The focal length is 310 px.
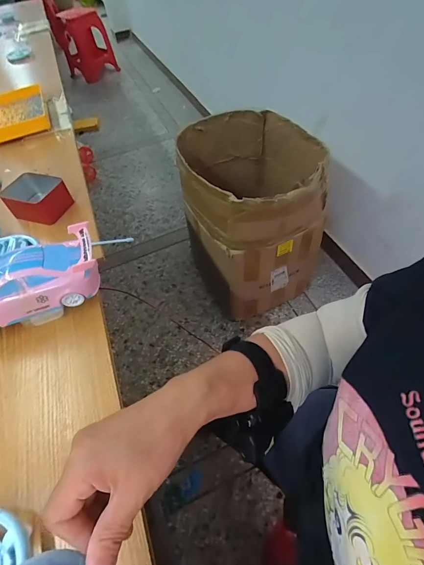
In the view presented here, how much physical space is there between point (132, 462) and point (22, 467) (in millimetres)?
210

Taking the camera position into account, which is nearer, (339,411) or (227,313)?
(339,411)

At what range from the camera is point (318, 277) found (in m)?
1.322

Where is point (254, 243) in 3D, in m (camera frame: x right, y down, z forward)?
(0.126, -0.117, 0.922)

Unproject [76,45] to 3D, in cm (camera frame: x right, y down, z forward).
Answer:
(-81.9, -143.2, 188.0)

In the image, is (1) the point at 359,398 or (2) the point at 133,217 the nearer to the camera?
(1) the point at 359,398

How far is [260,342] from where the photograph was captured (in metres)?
0.330

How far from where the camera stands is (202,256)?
1.341m

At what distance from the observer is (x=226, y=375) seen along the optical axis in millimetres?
267

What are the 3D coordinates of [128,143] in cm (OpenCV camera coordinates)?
(-50.7, -84.5, 188.6)

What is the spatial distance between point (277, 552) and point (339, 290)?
2.995ft

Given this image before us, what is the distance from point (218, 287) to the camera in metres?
1.340

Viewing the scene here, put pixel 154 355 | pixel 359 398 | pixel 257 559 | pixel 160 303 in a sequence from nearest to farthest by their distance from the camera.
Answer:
pixel 359 398 → pixel 257 559 → pixel 154 355 → pixel 160 303

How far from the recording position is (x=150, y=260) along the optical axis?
56.73 inches

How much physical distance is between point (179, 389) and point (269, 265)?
823 mm

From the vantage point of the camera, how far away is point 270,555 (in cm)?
85.7

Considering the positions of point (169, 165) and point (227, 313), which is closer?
point (227, 313)

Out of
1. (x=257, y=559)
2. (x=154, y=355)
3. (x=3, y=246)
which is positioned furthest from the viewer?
(x=154, y=355)

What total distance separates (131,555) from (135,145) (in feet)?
6.223

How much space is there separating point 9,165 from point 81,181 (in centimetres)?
24.3

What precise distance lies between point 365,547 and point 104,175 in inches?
68.91

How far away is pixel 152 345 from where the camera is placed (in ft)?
4.005

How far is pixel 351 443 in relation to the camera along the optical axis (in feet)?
0.694
